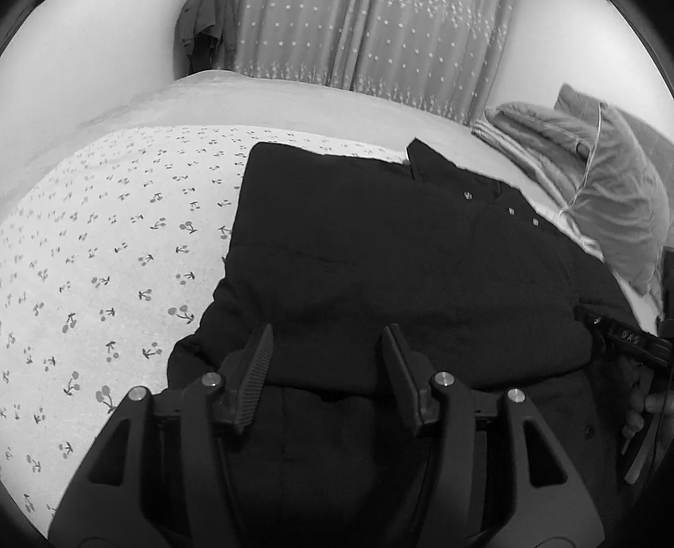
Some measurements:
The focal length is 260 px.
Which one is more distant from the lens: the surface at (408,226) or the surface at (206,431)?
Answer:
Of the surface at (408,226) and the surface at (206,431), the camera is farther from the surface at (408,226).
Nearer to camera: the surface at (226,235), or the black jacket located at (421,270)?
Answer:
Between the surface at (226,235) and the black jacket located at (421,270), the lens is nearest to the black jacket located at (421,270).
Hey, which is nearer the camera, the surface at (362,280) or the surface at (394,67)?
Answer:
In this photo, of the surface at (362,280) and the surface at (394,67), the one closer to the camera is the surface at (362,280).
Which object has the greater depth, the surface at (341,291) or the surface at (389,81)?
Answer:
Comparing how far the surface at (341,291) and the surface at (389,81) are from the camera, the farther is the surface at (389,81).
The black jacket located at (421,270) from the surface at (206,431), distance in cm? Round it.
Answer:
In the real scene, the black jacket located at (421,270) and the surface at (206,431) are separated by 15 cm, point to point.
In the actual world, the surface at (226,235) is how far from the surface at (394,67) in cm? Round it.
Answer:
The surface at (226,235) and the surface at (394,67) sit about 191 cm from each other.
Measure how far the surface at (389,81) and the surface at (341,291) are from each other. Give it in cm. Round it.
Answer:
Measured in 3D, the distance from the surface at (389,81) to the surface at (341,291) is 192 cm.
